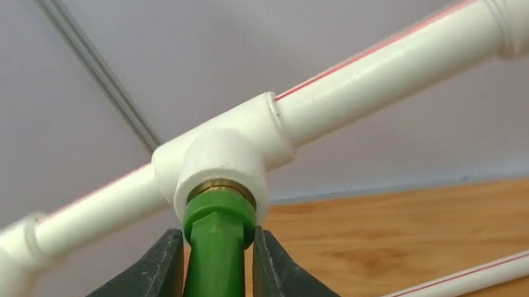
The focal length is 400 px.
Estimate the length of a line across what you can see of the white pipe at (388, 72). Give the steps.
Actual size: about 2.3 cm
Opposite edges: (375, 46), (402, 97)
Apparent size = sqrt((402 - 375)^2 + (97 - 46)^2) = 58 px
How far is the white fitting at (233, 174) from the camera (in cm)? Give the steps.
Actual size: about 3.4 cm
Opposite edges: (179, 173), (265, 176)
Apparent size = sqrt((265 - 179)^2 + (176 - 173)^2) = 86 px
Depth = focal length * actual size / apparent size = 400 * 3.4 / 86 = 15.8 cm
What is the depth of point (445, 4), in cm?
48.0
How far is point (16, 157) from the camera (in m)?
0.683
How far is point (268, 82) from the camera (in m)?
0.671
